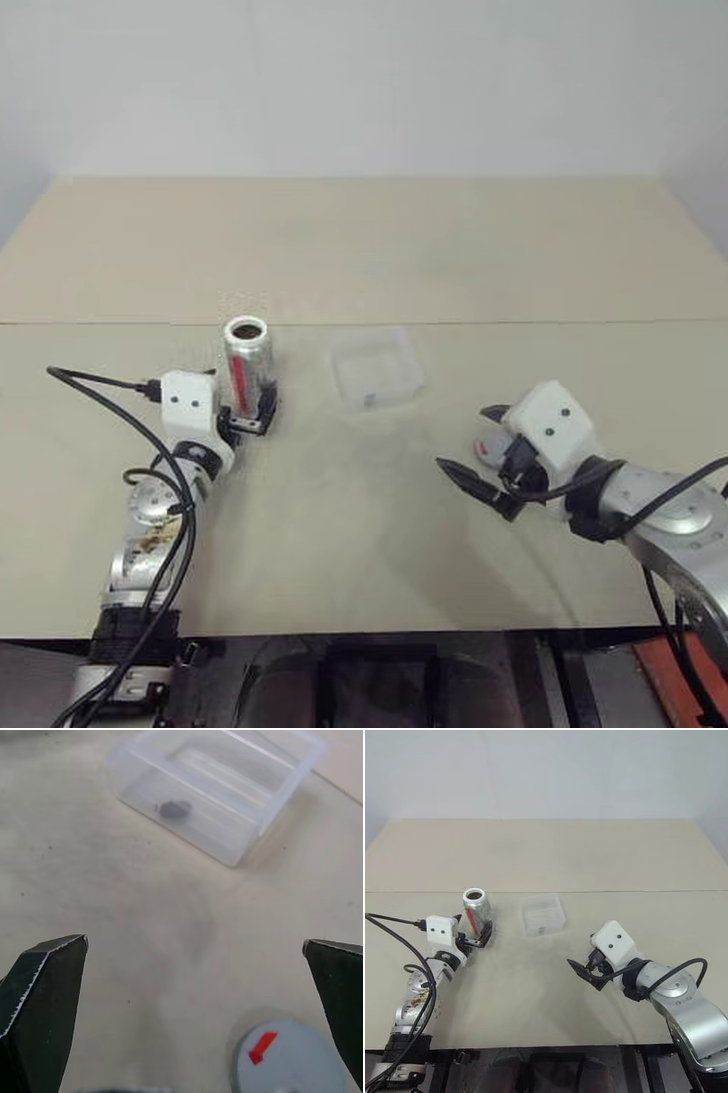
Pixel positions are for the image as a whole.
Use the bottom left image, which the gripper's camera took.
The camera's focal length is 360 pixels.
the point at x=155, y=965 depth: 17.4 cm
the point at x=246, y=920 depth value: 20.2 cm
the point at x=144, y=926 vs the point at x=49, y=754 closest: the point at x=144, y=926
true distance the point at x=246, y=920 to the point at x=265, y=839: 6.9 cm
